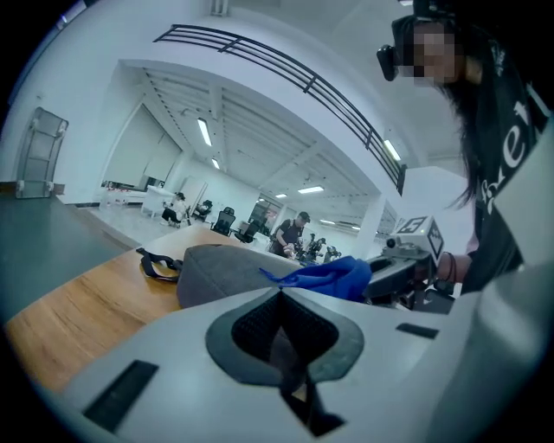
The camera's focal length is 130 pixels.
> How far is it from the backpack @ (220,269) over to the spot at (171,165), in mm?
6740 millimetres
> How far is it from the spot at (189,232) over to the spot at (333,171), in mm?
3020 millimetres
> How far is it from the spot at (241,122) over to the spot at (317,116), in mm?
1651 millimetres
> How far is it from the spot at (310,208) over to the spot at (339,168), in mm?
2672 millimetres
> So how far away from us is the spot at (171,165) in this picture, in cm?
448.2 centimetres
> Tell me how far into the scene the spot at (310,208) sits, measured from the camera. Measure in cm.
513.6 centimetres
